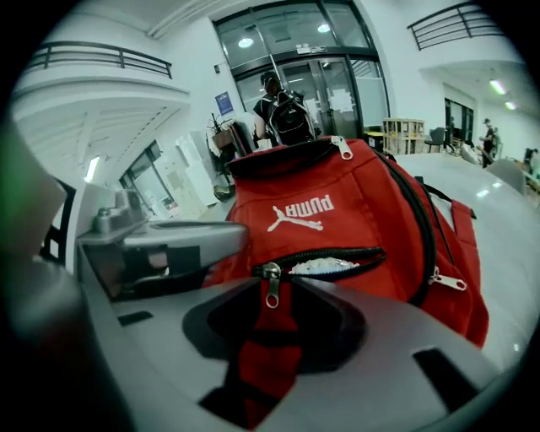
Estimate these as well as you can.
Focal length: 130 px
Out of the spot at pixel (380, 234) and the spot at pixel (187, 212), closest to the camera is the spot at pixel (380, 234).
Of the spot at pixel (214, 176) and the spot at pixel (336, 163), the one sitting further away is the spot at pixel (214, 176).
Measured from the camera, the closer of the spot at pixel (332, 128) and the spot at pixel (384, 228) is the spot at pixel (384, 228).
